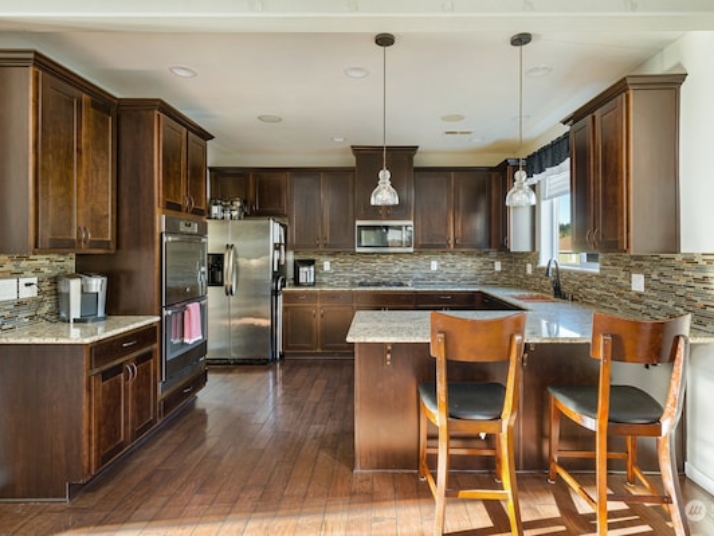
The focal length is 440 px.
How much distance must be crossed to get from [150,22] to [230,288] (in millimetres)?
3128

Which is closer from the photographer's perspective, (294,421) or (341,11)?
(341,11)

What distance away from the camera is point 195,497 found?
228 centimetres

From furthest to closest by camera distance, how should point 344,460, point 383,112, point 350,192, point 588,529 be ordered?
point 350,192 → point 383,112 → point 344,460 → point 588,529

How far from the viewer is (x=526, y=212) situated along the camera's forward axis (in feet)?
16.1

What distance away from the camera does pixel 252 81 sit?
3269mm

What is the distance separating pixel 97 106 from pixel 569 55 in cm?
303

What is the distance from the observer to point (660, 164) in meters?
2.50

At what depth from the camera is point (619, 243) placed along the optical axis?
8.46ft

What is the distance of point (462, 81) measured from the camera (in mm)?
3253

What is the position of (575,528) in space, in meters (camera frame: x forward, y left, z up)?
(1.99, -0.99, -1.18)

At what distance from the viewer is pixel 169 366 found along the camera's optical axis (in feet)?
10.5

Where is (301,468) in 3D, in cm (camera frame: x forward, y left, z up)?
(257, 32, -116)

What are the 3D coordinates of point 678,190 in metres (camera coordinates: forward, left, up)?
(2.50, -1.83, 0.44)

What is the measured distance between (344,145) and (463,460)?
12.6 feet

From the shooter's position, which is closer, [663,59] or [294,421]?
[663,59]

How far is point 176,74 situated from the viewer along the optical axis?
3154 mm

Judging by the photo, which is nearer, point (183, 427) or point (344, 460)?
point (344, 460)

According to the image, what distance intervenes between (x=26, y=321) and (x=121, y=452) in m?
0.94

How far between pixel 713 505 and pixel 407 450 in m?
1.52

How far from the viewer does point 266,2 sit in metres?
2.01

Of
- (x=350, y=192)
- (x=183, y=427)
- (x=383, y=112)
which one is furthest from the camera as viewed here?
(x=350, y=192)

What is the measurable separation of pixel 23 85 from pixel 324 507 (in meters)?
2.62
